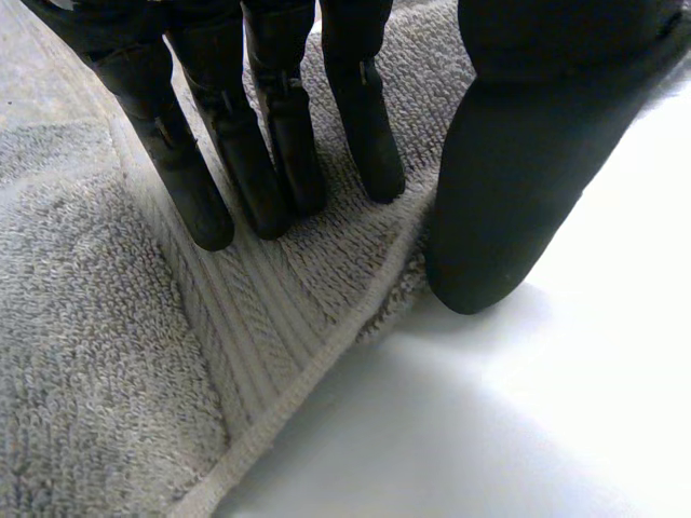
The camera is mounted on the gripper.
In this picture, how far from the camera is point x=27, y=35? 479 millimeters.
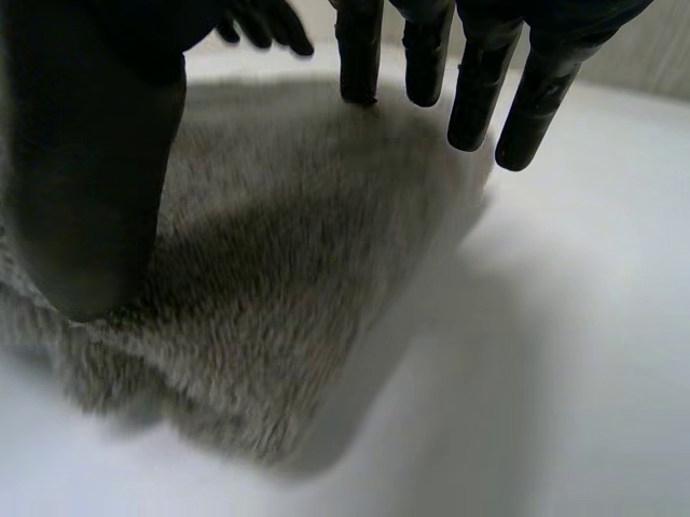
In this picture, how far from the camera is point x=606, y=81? 593 millimeters.
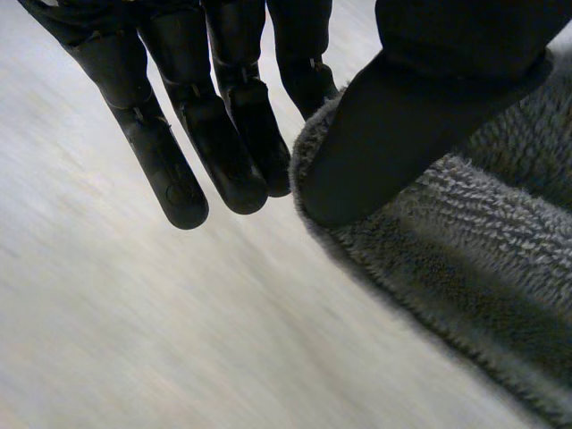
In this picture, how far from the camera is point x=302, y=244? 542 millimeters.
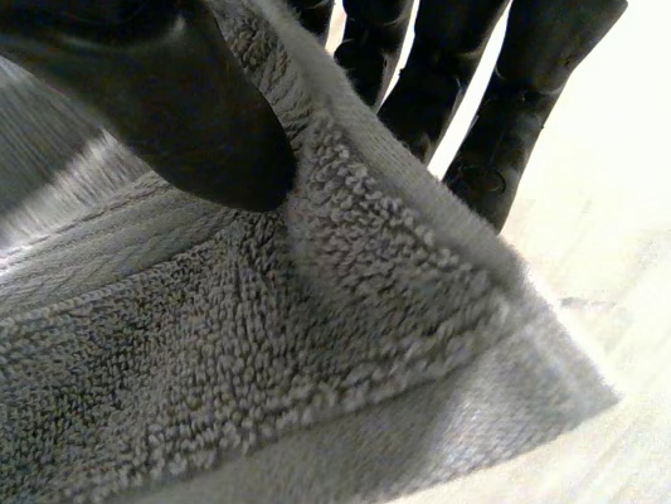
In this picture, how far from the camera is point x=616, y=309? 554 millimeters.
